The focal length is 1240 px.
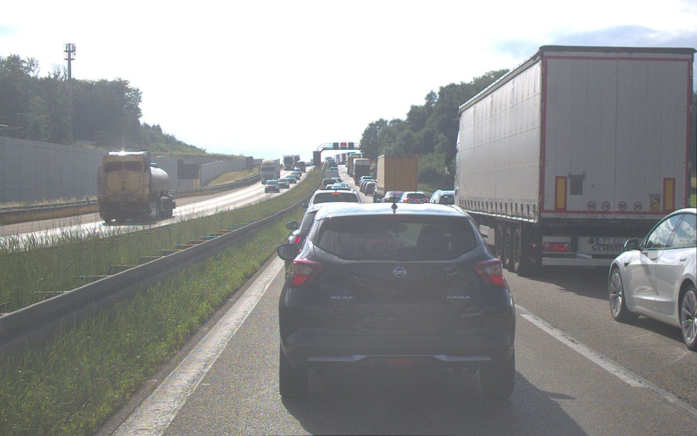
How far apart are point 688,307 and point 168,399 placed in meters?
5.99

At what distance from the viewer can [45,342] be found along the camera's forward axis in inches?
352

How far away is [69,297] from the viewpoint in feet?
32.7

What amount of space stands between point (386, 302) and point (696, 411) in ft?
7.94

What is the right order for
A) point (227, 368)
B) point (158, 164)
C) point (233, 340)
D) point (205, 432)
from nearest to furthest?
point (205, 432)
point (227, 368)
point (233, 340)
point (158, 164)

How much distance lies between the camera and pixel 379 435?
26.6 feet

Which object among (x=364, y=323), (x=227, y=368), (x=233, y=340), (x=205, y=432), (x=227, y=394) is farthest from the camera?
(x=233, y=340)

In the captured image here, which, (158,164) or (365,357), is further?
(158,164)

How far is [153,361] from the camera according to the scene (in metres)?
10.9

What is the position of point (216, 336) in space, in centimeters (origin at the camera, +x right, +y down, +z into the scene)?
(-140, 131, 1339)

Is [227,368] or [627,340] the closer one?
[227,368]

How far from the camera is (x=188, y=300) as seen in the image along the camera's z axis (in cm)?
1452

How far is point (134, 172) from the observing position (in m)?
71.5

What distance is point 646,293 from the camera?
1441 centimetres

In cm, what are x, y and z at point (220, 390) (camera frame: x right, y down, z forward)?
(-99, 138, 976)

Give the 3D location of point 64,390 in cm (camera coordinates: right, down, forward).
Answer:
(-183, 114, 807)

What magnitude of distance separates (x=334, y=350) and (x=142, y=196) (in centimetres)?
6193

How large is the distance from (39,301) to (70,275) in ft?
1.85

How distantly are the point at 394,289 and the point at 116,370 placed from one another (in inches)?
93.6

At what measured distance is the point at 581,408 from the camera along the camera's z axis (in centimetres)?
901

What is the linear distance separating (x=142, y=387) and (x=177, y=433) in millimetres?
1850

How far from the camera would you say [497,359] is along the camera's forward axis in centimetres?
865
